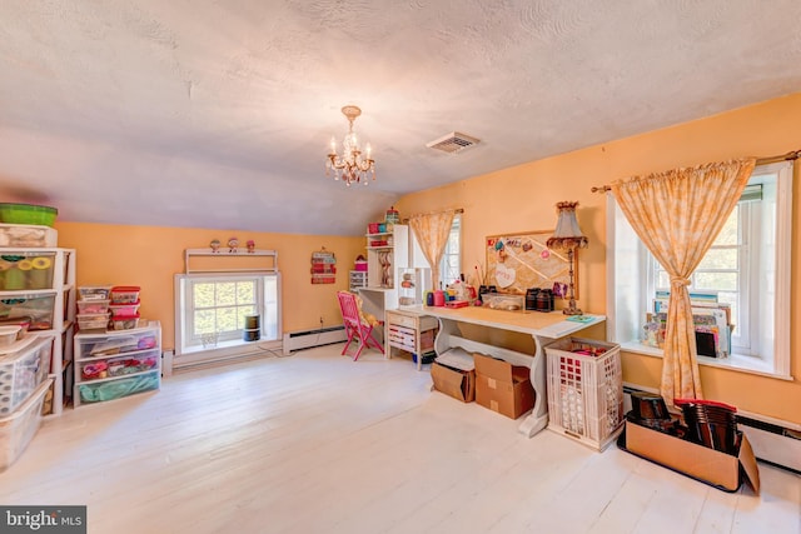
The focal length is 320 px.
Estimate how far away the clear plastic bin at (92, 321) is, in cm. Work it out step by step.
Endpoints: (76, 322), (109, 322)
Physical size ≈ 28.6 cm
Apparent size = 109 − 76 = 33 px
Distance from the camera = focal length × physical size ÷ apparent size = 320 × 28.6 ÷ 33 = 277.3 cm
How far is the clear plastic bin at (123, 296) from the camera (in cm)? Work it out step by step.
Endpoints: (109, 294), (139, 294)
Physical size ≈ 28.3 cm
Apparent size = 139 − 109 = 30 px
Distance from the camera = focal length × physical size ÷ apparent size = 320 × 28.3 ÷ 30 = 301.9 cm
